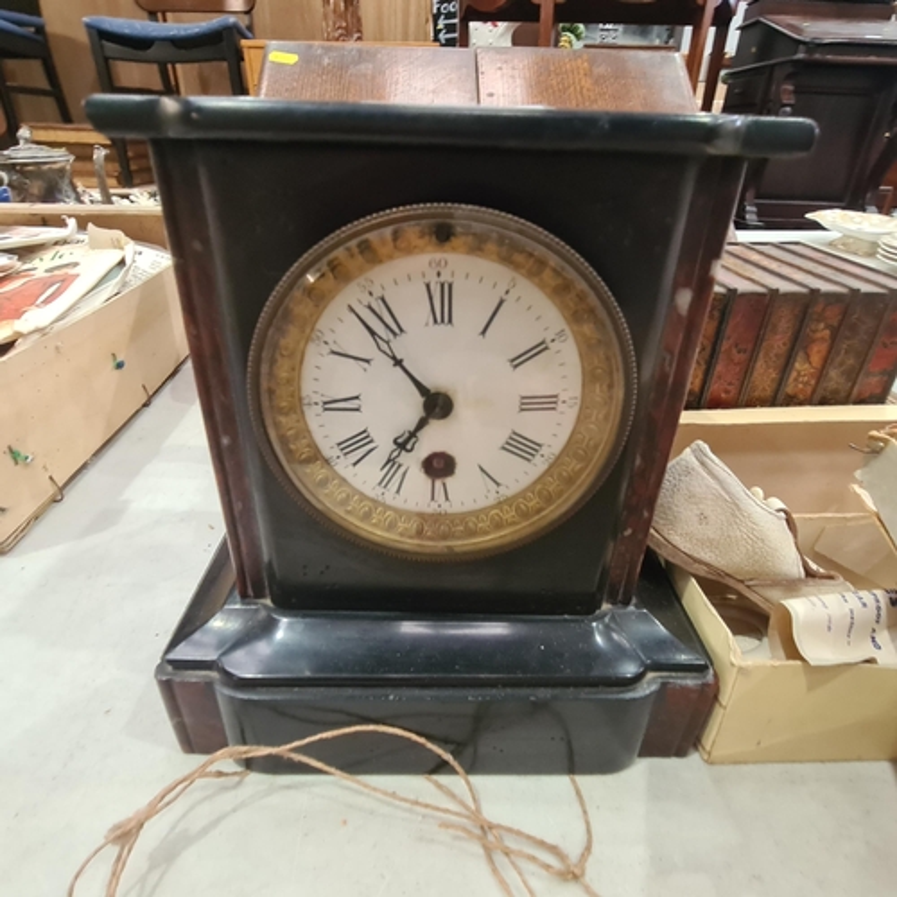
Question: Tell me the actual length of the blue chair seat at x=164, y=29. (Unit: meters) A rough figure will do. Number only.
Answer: 0.4

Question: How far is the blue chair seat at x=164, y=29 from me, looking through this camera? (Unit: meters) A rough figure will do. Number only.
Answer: 2.2

